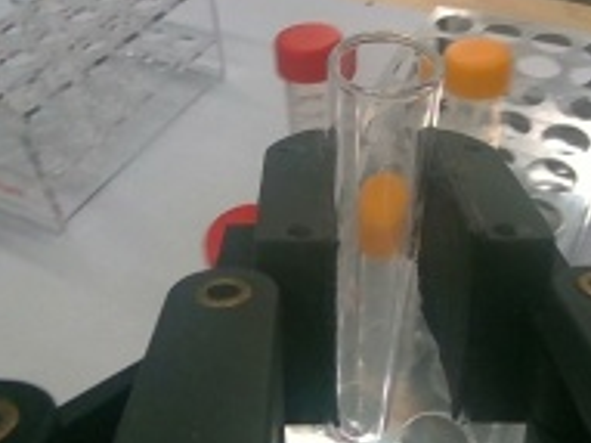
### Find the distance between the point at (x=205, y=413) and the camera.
5.8 cm

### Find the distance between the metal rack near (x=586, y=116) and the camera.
26.3 cm

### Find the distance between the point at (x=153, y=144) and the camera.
39.2 cm

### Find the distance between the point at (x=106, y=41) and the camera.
33.9 cm

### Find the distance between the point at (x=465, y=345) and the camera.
8.2 cm

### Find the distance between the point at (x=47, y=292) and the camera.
31.8 cm

